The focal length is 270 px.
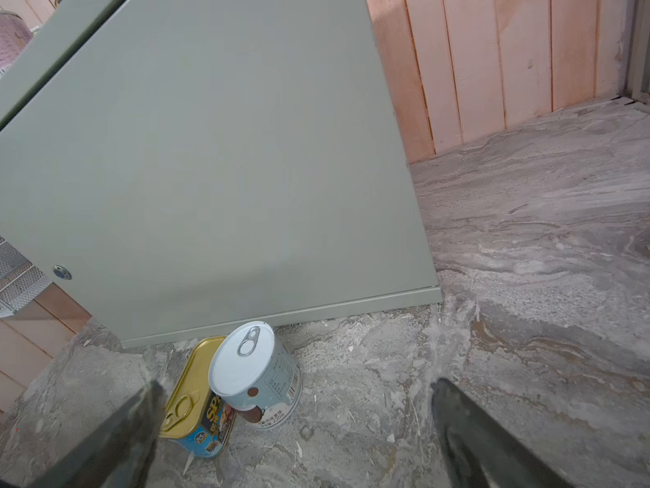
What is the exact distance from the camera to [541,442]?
194 millimetres

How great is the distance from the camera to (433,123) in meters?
0.554

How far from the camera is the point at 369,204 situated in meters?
0.241

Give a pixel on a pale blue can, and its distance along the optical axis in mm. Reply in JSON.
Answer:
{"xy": [250, 371], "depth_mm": 244}

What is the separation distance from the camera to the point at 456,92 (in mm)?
522

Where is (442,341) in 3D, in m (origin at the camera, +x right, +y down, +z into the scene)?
(0.106, 0.084, 0.266)

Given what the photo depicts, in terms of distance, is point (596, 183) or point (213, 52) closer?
point (213, 52)

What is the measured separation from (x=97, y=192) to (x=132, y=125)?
10.1 centimetres

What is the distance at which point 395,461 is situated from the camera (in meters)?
0.212

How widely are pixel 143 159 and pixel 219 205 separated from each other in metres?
0.080

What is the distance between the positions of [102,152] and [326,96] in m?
0.221

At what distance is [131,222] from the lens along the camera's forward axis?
11.32 inches

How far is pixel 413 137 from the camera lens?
0.573 m

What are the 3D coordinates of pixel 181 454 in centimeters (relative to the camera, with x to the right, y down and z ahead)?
(-15.2, 20.9, 27.6)

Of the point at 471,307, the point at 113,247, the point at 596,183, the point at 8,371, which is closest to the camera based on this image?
the point at 471,307

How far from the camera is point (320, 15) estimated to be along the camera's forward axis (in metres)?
0.168

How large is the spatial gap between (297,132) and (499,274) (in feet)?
0.795

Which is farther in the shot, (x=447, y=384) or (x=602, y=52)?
(x=602, y=52)
